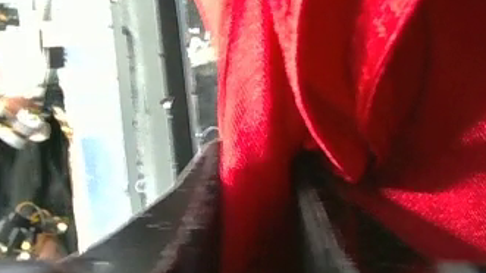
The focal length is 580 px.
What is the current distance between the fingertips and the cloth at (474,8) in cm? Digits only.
7.4
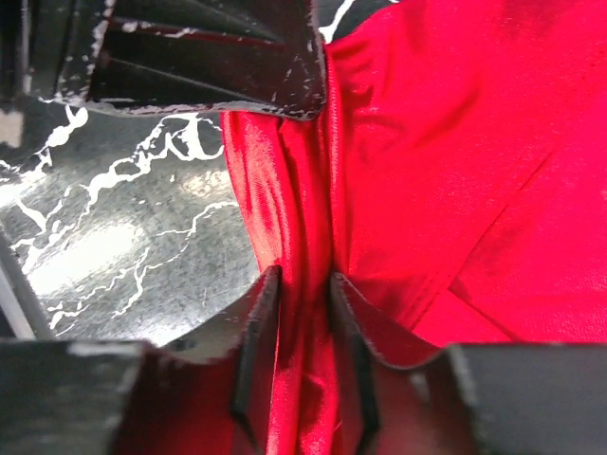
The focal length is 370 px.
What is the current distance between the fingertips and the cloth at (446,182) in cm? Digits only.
6.6
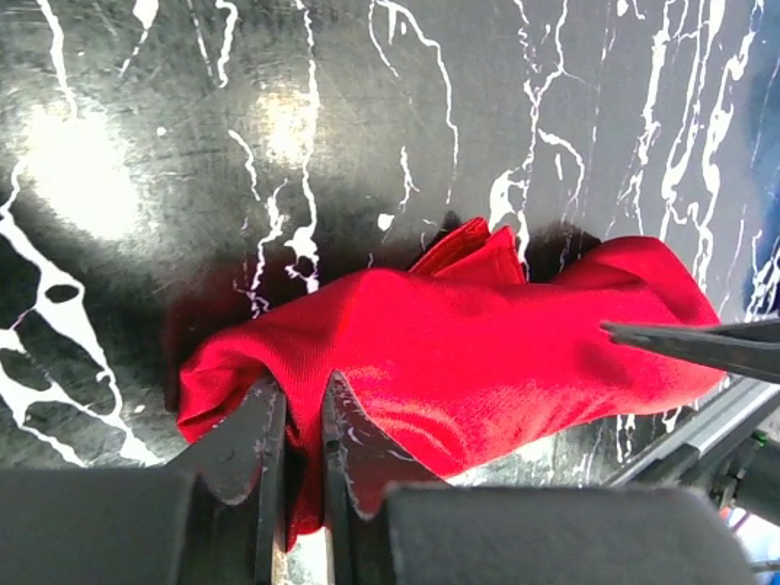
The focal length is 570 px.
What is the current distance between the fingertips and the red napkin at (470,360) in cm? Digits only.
4.7
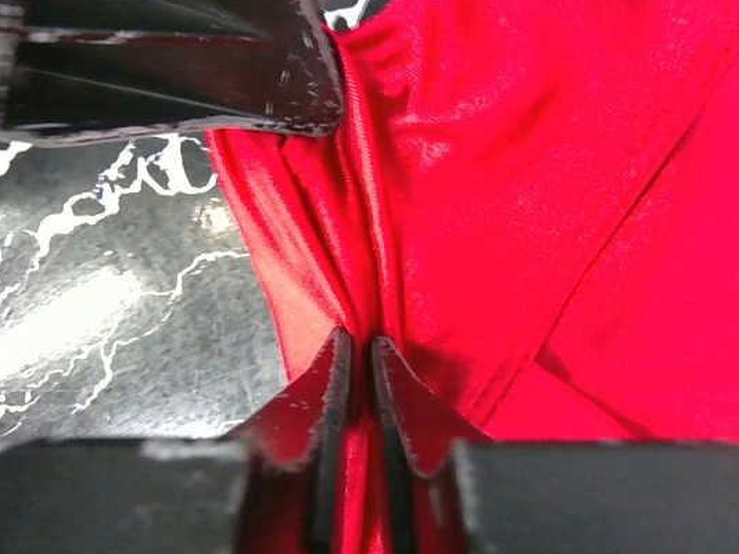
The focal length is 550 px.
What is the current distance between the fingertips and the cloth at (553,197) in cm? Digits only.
6.4
